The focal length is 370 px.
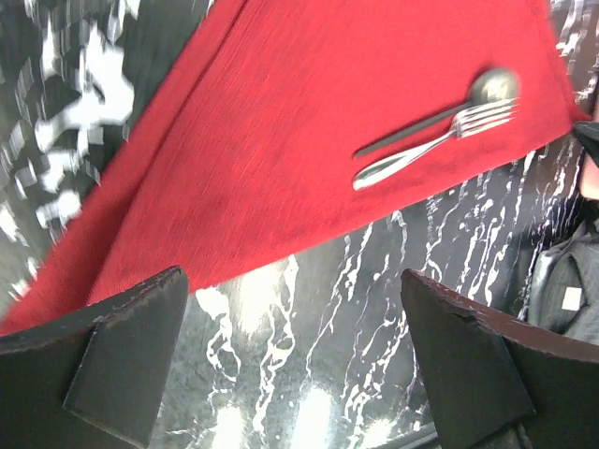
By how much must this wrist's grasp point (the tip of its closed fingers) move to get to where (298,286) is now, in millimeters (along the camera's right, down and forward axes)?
(0, 26, 133)

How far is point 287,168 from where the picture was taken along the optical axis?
249 millimetres

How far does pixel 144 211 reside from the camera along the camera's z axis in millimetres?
195

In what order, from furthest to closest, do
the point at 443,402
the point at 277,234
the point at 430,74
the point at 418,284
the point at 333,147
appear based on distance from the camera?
the point at 430,74 > the point at 333,147 > the point at 277,234 > the point at 418,284 > the point at 443,402

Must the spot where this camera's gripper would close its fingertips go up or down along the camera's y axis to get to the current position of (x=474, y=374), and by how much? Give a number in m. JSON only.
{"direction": "down", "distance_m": 0.017}

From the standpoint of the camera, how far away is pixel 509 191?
1.478ft

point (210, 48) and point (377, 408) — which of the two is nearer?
point (210, 48)

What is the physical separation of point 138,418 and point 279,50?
209 mm

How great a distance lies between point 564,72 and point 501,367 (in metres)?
0.537

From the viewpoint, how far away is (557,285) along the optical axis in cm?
52.8

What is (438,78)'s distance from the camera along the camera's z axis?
32.1 centimetres

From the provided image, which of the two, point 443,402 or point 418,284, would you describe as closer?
point 443,402

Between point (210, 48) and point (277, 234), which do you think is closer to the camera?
point (210, 48)

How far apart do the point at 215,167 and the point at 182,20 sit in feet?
0.263

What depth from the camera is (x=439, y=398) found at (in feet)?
0.364

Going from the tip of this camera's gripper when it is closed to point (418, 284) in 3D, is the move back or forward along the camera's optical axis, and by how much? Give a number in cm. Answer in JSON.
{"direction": "back", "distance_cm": 2.0}

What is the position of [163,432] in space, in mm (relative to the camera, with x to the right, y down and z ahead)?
(-92, 137, 241)

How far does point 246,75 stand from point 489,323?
0.617 ft

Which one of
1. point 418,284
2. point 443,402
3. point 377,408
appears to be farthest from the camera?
point 377,408

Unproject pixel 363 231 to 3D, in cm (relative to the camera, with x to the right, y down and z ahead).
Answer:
(5.3, 0.3, 31.1)

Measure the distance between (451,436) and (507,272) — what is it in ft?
1.535

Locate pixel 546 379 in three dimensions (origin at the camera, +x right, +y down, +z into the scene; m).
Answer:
(0.044, 0.027, 0.065)

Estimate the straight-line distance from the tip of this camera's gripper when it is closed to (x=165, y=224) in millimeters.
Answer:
94

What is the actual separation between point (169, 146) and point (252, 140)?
52 millimetres

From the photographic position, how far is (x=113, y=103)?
182 mm

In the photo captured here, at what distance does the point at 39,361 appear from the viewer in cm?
6.1

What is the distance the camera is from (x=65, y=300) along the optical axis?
0.609 feet
